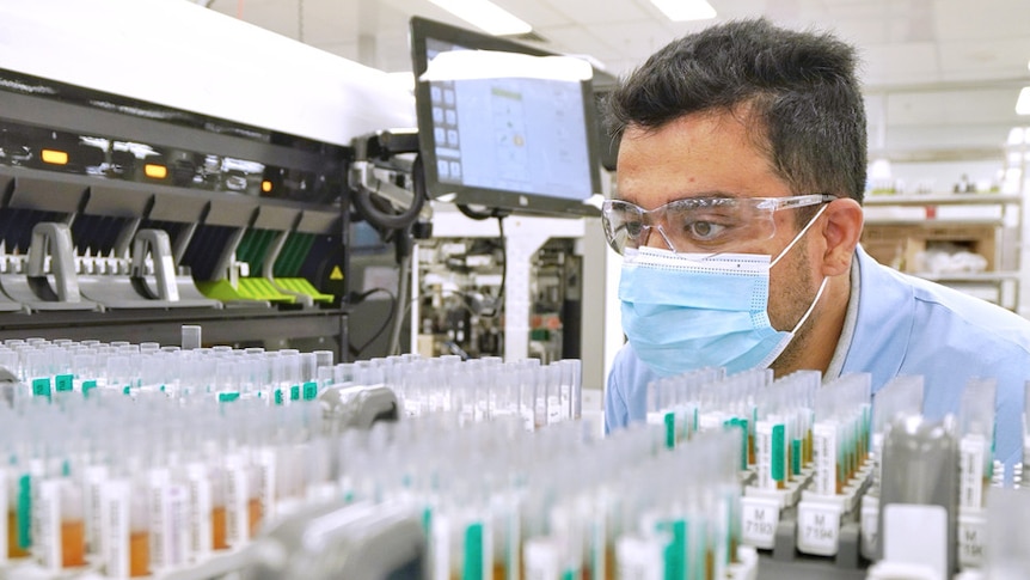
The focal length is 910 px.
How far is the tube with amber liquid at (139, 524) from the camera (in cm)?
67.5
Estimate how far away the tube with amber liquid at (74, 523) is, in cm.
69.3
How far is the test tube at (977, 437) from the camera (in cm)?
78.6
